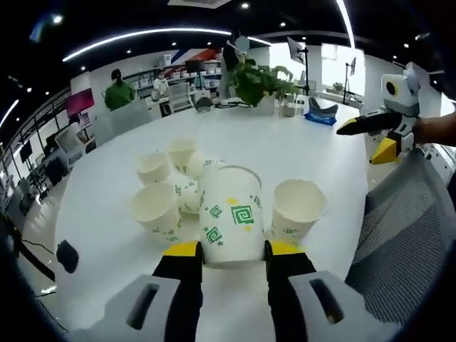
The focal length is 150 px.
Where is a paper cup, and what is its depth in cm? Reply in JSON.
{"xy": [231, 210], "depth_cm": 10.8}
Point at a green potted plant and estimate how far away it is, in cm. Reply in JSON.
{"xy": [254, 82], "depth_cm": 63.0}
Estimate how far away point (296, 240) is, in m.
0.17
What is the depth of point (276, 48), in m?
4.27
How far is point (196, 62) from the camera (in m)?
3.29
